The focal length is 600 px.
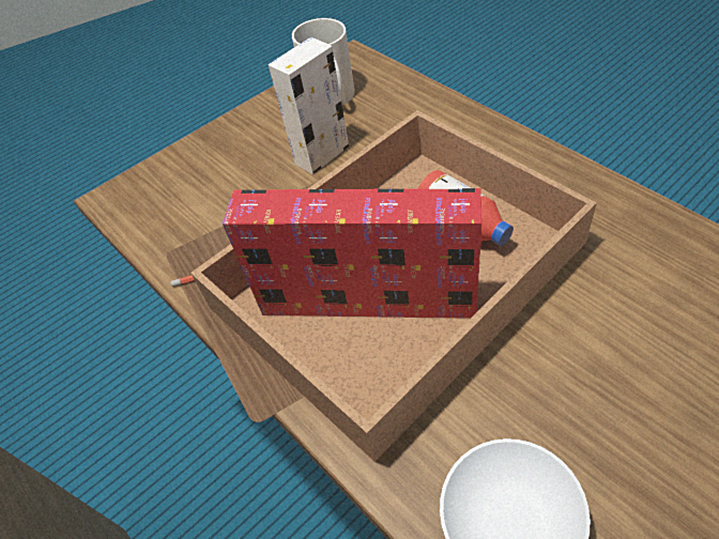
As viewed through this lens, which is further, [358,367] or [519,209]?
[519,209]

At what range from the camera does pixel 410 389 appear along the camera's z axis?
23.33 inches

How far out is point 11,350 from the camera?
1930 millimetres

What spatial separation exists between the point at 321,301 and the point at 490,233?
23.1cm

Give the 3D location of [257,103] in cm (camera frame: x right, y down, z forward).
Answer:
(-17.8, -29.1, 105.6)

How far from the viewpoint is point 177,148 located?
1001 millimetres

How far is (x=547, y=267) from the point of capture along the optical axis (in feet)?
2.33

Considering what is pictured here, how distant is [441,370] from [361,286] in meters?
0.14

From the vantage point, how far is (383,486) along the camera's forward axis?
0.61 metres

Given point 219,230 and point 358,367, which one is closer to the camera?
point 358,367

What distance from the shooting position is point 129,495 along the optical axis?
1584 millimetres

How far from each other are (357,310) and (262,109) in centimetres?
48.0

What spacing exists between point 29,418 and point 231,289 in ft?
4.33

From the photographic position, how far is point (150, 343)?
1.88 meters

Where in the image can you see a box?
(310, 104)

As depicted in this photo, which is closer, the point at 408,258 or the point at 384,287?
the point at 408,258

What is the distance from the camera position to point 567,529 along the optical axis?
0.54 meters

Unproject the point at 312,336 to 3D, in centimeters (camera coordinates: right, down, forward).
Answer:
(-5.6, 8.2, 73.3)
